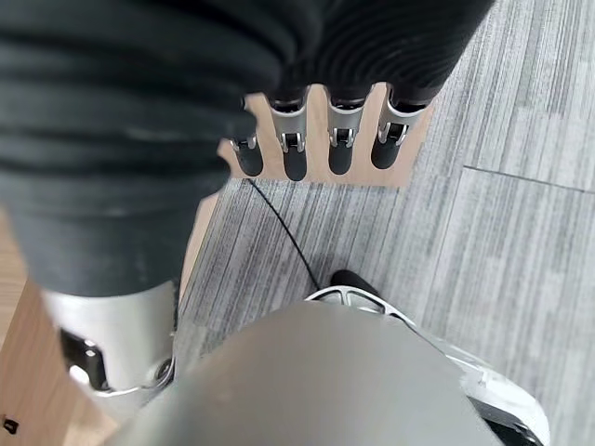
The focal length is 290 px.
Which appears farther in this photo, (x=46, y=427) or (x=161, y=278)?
(x=46, y=427)

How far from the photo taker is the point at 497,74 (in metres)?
0.65

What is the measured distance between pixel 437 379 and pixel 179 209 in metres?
0.16

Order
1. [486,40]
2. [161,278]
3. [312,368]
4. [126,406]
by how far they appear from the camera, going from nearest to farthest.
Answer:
[161,278], [126,406], [312,368], [486,40]

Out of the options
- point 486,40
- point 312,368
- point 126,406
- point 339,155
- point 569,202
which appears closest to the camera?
point 126,406

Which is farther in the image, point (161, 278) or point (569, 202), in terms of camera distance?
point (569, 202)

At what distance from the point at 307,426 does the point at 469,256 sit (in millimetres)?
619

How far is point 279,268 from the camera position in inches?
25.95

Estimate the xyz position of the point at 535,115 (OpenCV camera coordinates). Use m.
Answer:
(0.545, -0.262, 0.621)

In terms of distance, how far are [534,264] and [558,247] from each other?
0.06 m

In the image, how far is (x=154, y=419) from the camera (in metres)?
0.10

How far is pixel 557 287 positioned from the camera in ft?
1.86

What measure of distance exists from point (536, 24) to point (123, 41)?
3.189ft

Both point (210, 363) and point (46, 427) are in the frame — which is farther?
point (46, 427)

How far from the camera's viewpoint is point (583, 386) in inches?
20.97

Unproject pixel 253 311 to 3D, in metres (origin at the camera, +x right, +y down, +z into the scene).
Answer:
(-0.067, 0.168, 0.652)

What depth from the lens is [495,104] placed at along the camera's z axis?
639 mm

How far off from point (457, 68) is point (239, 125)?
0.81m

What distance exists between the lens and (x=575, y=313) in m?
0.56

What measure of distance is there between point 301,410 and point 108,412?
0.232ft

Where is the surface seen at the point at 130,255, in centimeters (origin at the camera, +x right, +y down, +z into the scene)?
(-3.3, 0.4, 6.3)

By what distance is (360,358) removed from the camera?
0.15 metres

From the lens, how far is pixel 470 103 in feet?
2.13
